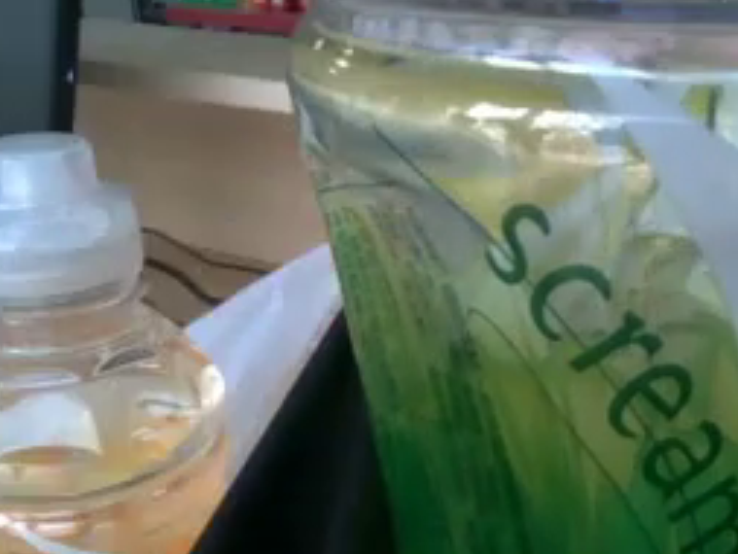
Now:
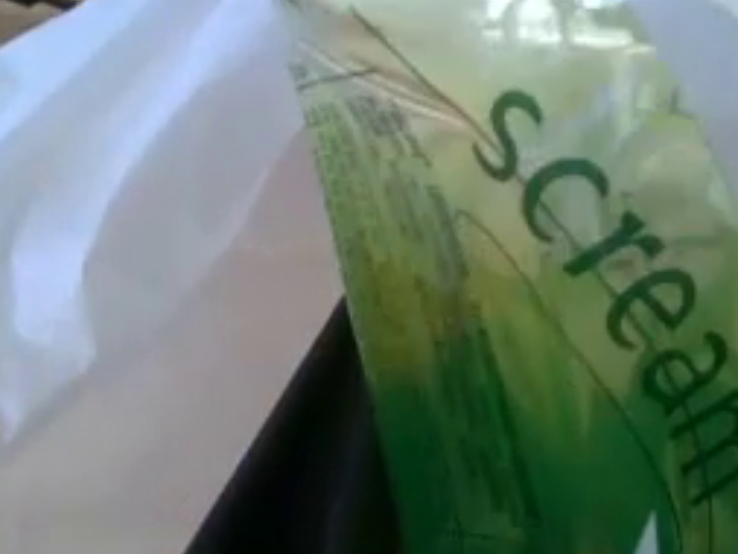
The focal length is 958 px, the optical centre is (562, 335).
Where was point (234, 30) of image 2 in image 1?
[267, 329]
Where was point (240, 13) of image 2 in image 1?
[270, 320]
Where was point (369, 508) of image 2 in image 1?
on the gripper
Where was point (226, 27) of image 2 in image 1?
[263, 328]
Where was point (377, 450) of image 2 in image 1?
on the gripper
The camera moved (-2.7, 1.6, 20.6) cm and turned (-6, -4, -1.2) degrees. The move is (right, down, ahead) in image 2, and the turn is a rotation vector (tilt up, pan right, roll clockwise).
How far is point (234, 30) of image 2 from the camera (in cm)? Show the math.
In image 1: (267, 329)
Lens distortion: small
With the camera's turn undone = (267, 329) rotated by (6, 4, 1.2) degrees = (338, 224)
Shift in y = 224 − 30 = 194 px
Pixels from centre = 224 − 335 = -111 px
Depth = (focal length × move down − pixels from centre × move ahead) ÷ shift = (958 × 1.6 − (-111) × 20.6) ÷ 194 = (1532.8 − (-2286.6)) ÷ 194 = 3819.4 ÷ 194 = 19.7 cm
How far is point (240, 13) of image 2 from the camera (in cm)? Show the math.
In image 1: (270, 320)
Lens distortion: small
With the camera's turn undone = (270, 320) rotated by (6, 4, 1.2) degrees = (341, 215)
Shift in y = 215 − 13 = 202 px
Pixels from centre = 215 − 335 = -120 px
Depth = (focal length × move down − pixels from centre × move ahead) ÷ shift = (958 × 1.6 − (-120) × 20.6) ÷ 202 = (1532.8 − (-2472)) ÷ 202 = 4004.8 ÷ 202 = 19.8 cm
